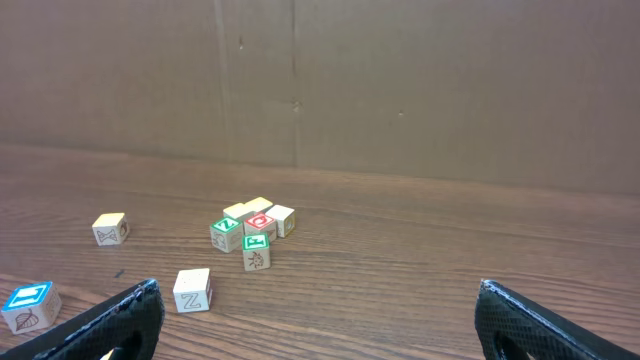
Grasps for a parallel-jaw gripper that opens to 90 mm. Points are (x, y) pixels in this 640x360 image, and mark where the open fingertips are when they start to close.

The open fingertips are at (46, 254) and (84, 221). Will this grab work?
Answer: No

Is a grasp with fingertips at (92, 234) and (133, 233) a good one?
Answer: Yes

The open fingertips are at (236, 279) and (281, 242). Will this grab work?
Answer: Yes

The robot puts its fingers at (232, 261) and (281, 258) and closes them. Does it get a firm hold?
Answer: Yes

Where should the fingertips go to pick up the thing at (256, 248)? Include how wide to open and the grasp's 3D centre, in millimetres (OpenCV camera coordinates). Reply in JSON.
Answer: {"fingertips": [[235, 259], [278, 254]], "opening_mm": 51, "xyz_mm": [-72, 95, 392]}

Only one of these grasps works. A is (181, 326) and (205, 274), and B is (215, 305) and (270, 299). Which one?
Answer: A

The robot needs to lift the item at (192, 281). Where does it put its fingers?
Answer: [[169, 299], [222, 295]]

